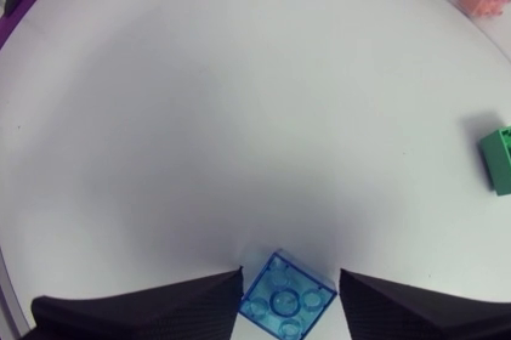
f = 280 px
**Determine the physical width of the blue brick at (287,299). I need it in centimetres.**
3.2 centimetres.

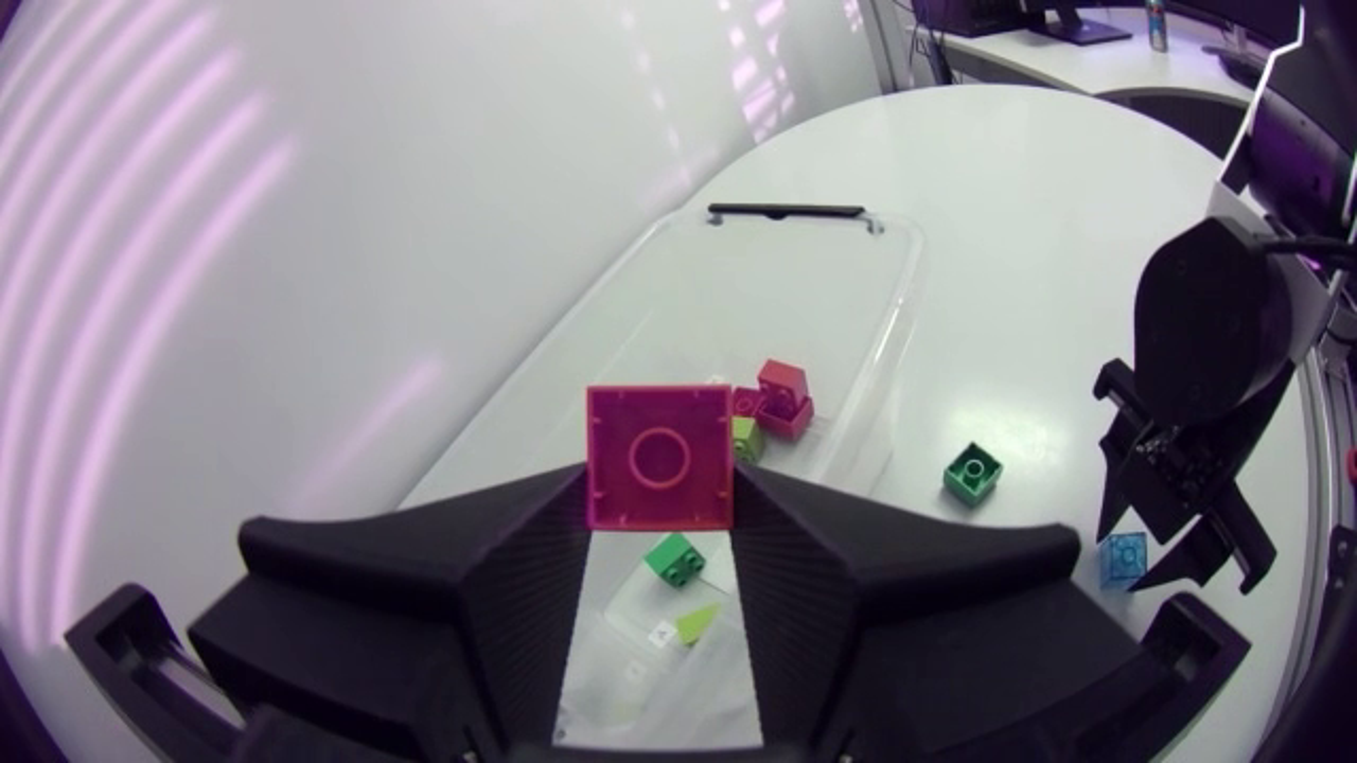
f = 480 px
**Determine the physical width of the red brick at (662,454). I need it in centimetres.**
3.2 centimetres.

